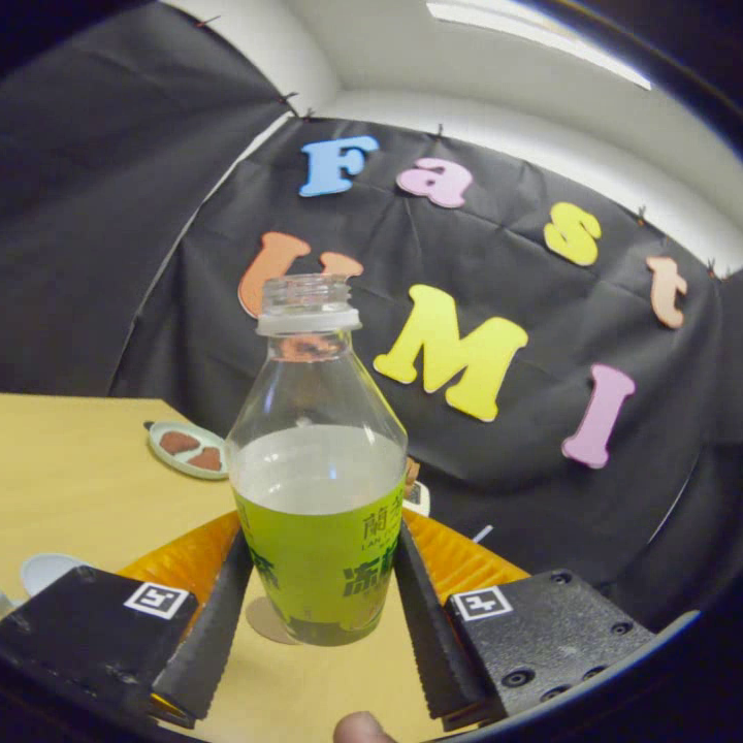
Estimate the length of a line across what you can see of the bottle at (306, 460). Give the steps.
Real size ≈ 6.0 cm
Edges: (227, 460), (406, 460)
Size in pixels = 406 − 227 = 179 px
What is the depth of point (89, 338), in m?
0.820
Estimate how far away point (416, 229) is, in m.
0.814
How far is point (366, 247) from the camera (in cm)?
84.1
